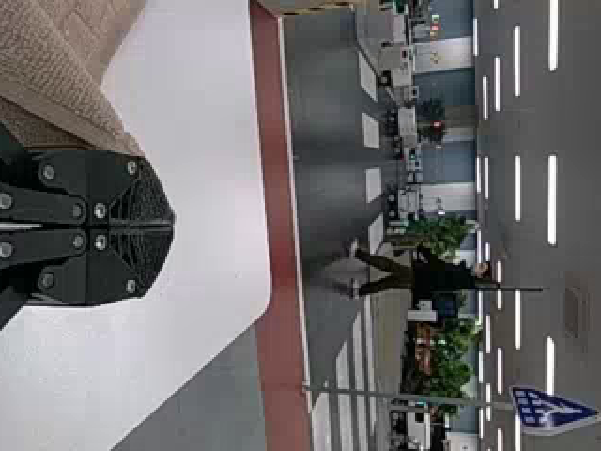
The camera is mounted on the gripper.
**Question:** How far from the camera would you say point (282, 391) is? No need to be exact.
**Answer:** Roughly 3.0 m.

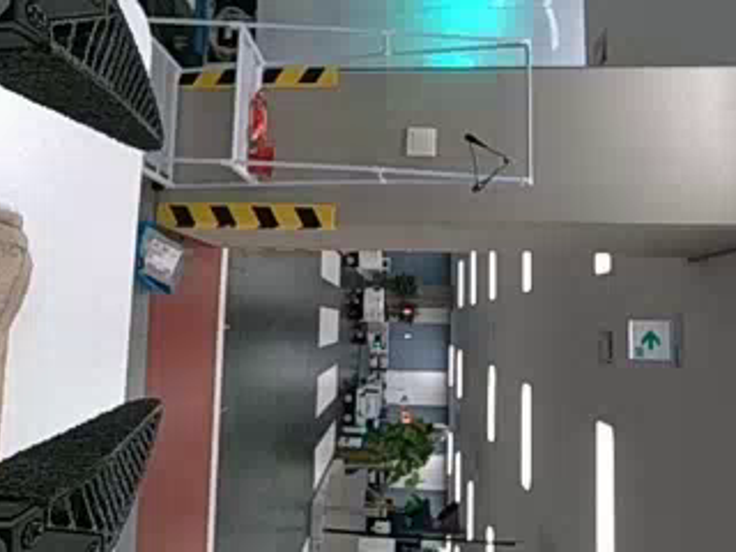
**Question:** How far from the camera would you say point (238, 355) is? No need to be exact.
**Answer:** Roughly 3.5 m.

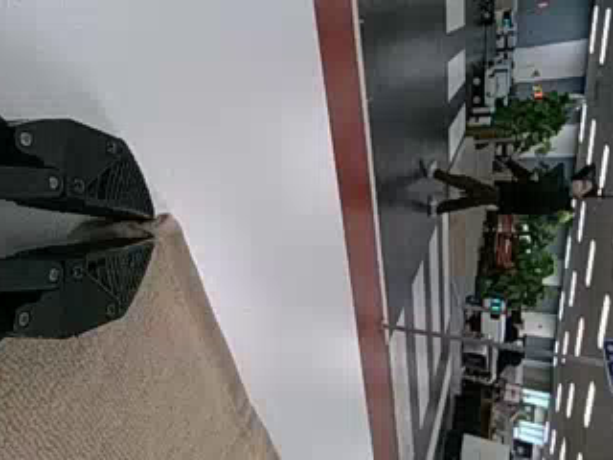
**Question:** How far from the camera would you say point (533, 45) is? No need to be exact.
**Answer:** Roughly 11.7 m.

